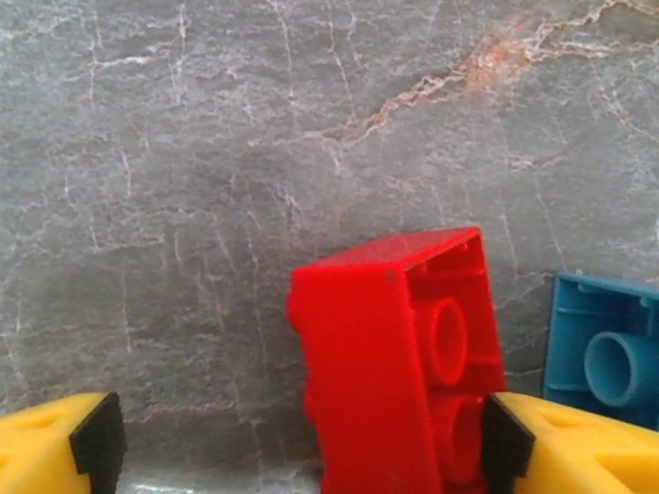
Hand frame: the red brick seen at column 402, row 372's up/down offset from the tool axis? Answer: up 2.4 cm
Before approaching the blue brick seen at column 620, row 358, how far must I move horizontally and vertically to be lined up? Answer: right 5.8 cm / up 0.8 cm
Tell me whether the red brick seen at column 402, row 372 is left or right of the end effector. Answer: right
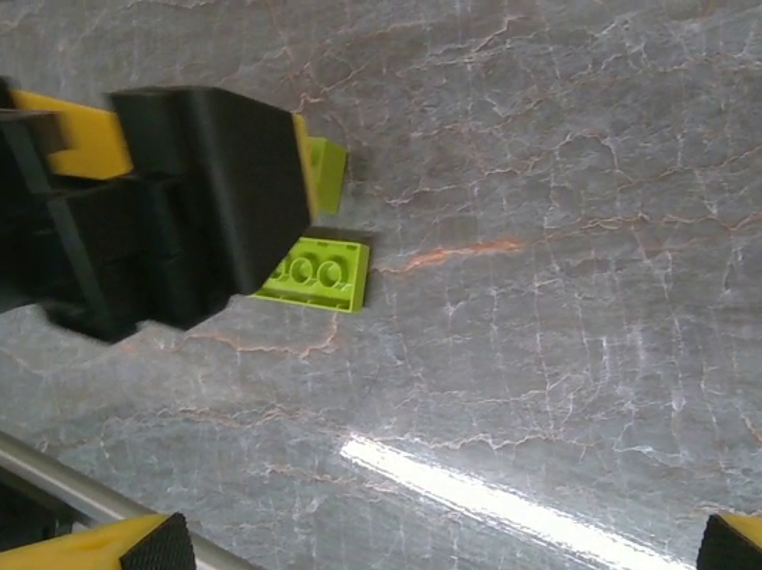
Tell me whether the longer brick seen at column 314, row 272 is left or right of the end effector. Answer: left
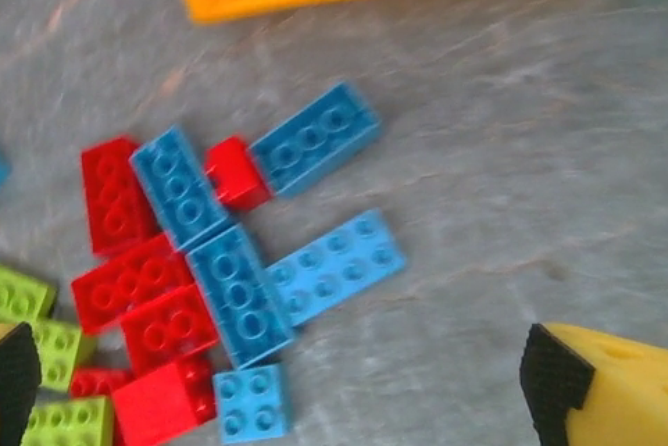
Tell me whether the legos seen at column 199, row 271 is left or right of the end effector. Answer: left
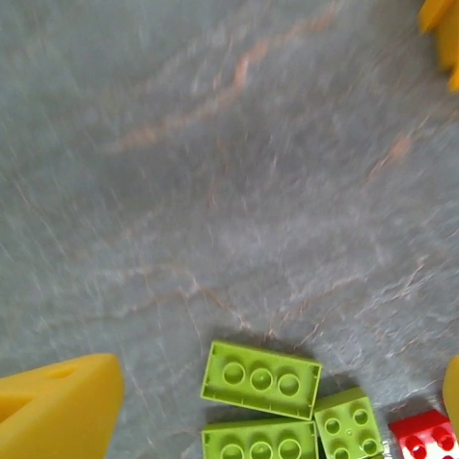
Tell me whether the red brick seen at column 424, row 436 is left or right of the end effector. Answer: right
